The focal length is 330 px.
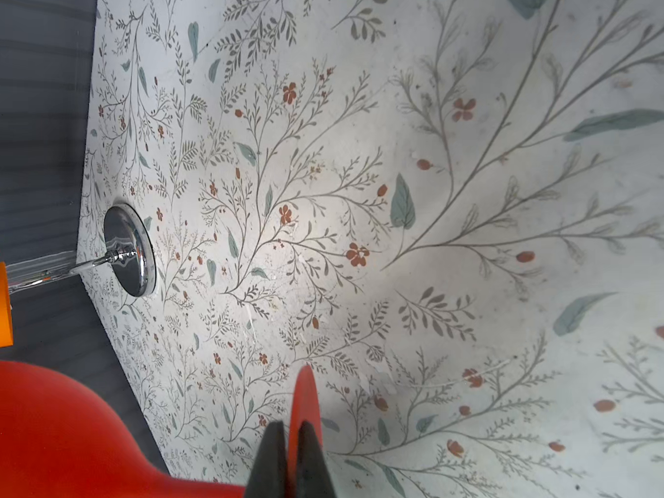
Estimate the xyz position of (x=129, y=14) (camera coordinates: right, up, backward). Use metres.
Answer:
(-0.234, 0.254, -0.353)

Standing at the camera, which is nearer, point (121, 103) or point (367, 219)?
point (367, 219)

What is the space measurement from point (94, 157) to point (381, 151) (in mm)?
541

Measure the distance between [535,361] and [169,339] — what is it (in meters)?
0.50

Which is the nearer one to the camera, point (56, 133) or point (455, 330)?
point (455, 330)

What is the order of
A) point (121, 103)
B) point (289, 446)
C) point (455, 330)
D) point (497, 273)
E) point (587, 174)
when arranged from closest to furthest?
point (289, 446)
point (587, 174)
point (497, 273)
point (455, 330)
point (121, 103)

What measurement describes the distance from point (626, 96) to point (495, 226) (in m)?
0.07

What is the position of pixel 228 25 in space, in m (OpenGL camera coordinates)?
(-0.089, 0.178, -0.270)

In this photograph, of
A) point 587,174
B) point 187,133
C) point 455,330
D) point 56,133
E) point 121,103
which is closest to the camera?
point 587,174

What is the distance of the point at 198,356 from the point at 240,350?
0.12 meters

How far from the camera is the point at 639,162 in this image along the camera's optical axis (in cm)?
15.4

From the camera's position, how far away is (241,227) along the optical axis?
0.32 meters

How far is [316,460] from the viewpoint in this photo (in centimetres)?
7.5

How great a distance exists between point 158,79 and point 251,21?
0.17 metres

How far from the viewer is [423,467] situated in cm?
25.9

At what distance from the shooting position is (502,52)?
0.560 ft

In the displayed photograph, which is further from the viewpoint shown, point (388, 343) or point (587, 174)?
point (388, 343)

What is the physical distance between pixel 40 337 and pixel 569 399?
962 mm

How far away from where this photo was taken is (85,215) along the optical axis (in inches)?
24.60

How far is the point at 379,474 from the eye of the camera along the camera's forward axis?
29.0cm

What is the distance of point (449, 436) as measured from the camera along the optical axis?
0.784ft

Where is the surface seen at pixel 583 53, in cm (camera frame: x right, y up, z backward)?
(10.5, 7.8, -15.5)

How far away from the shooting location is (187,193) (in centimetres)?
37.1
